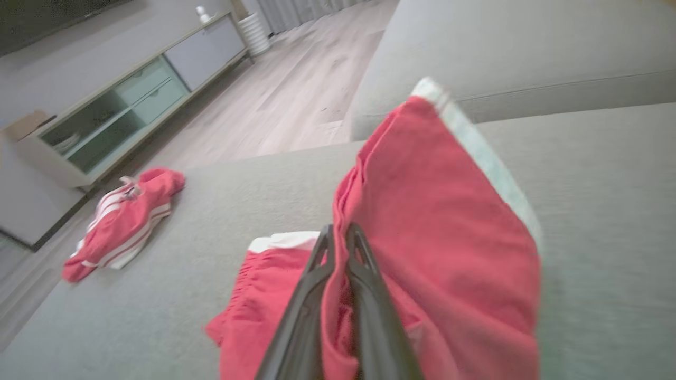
Measured from the camera, the spot at (88, 360) is 0.260 m away.
Between the spot at (380, 89) and the spot at (583, 366), the one that lies farther from the camera is the spot at (380, 89).
The camera sees the spot at (172, 187) at a depth of 0.416 m.
When the spot at (153, 47) and the spot at (280, 98) are compared by distance to the camera, the closer is the spot at (280, 98).
In this image, the depth of the spot at (162, 263) is roughly 0.314 m.
Straight-line distance, the spot at (280, 98) to the spot at (583, 366): 1.860 m.
